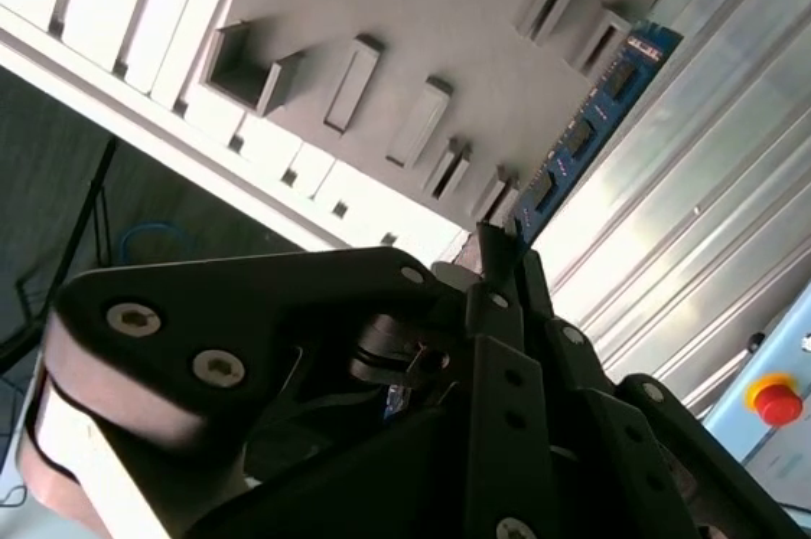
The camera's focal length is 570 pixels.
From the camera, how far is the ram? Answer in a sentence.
From the lens, the ram is about 15.3 cm away.
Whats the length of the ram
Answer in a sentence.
The span of the ram along its longest direction is 6.2 cm.
